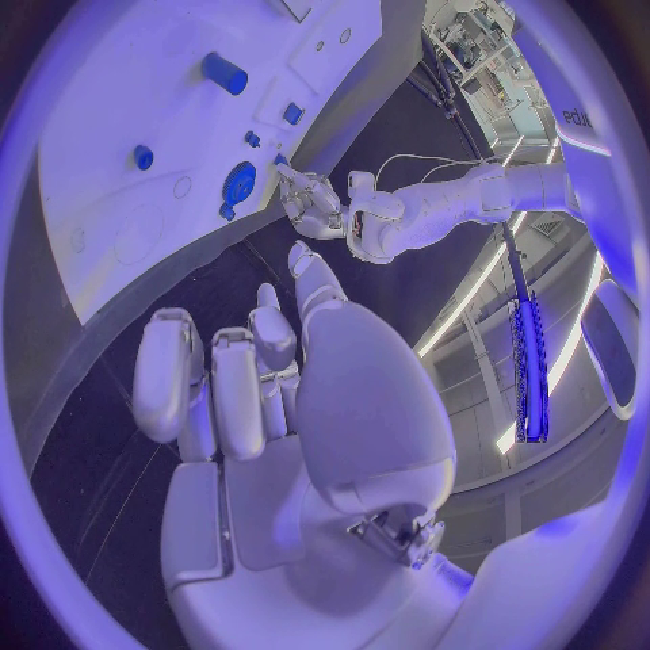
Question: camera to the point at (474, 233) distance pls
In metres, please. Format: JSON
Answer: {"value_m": 0.998}

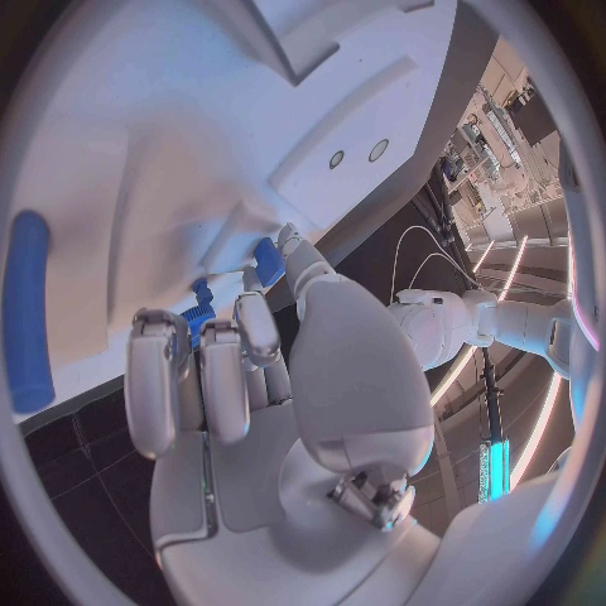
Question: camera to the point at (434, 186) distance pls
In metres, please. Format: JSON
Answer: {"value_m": 0.526}

